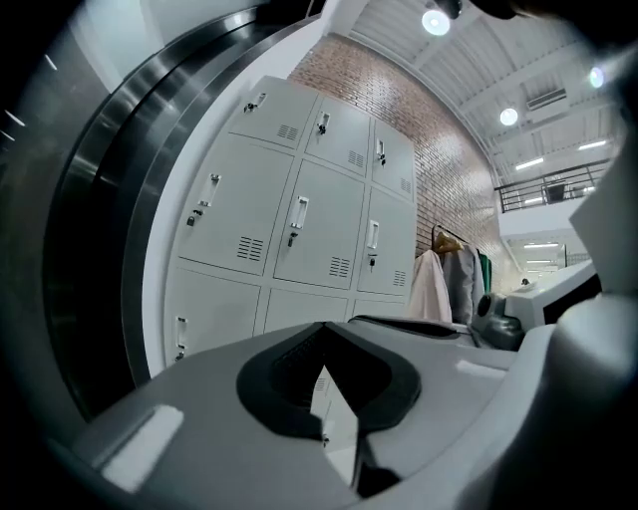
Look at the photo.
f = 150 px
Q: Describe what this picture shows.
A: A fisheye view from a gripper shows a bank of pale grey metal lockers against a brick wall, with clothes hanging to the right and bright ceiling lights above.
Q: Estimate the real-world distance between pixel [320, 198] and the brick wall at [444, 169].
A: 216.2cm
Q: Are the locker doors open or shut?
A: The locker doors in view are shut.
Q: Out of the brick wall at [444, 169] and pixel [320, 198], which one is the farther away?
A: the brick wall at [444, 169]
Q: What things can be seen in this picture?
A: Lockers with keys, a brick wall, hanging clothes, ceiling lights, a railing
